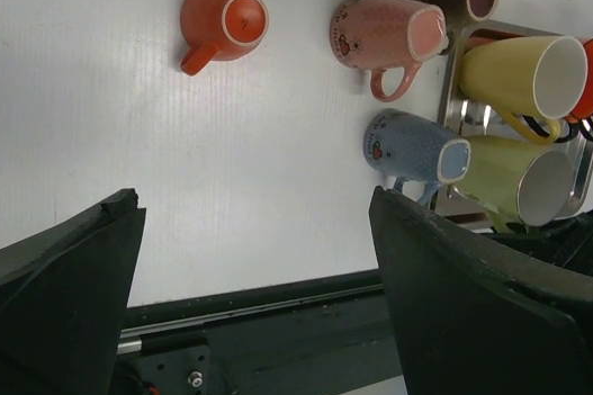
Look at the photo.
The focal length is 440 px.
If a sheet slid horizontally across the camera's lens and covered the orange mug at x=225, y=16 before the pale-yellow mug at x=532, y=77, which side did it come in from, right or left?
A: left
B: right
A
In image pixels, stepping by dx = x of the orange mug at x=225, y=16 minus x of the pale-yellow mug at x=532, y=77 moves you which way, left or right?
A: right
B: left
B
